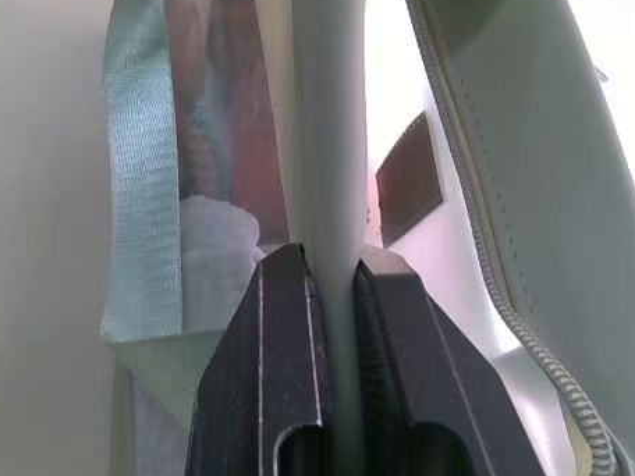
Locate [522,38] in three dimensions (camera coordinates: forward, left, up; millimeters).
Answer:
(123, -44, 43)

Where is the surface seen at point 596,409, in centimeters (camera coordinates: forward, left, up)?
(9.8, -4.7, -2.9)

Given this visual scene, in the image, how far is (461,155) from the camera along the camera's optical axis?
12.4cm

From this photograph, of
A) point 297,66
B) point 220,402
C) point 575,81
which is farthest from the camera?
point 575,81

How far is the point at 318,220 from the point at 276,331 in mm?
20

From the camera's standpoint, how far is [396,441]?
0.06 meters

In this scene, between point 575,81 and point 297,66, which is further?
point 575,81

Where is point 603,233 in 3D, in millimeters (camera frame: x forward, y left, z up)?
(112, -55, 1)

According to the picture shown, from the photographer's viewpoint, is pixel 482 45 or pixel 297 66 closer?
pixel 297 66

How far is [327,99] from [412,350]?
1.51 inches

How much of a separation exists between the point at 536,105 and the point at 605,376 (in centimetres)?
5.6

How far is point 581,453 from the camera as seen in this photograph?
89 mm

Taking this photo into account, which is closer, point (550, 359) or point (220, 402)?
point (220, 402)

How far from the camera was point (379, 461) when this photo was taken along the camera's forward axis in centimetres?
6.5

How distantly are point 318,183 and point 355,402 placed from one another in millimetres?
31

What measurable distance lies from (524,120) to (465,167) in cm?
1.5

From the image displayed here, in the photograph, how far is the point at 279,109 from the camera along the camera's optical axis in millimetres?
92

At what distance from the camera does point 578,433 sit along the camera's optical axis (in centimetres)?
9.1

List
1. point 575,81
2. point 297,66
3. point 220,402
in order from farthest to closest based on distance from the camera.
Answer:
point 575,81, point 297,66, point 220,402

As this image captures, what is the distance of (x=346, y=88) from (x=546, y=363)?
0.195 feet

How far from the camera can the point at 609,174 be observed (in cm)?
11.5

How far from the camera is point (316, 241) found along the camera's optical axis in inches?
3.12

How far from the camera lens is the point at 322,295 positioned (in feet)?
0.25
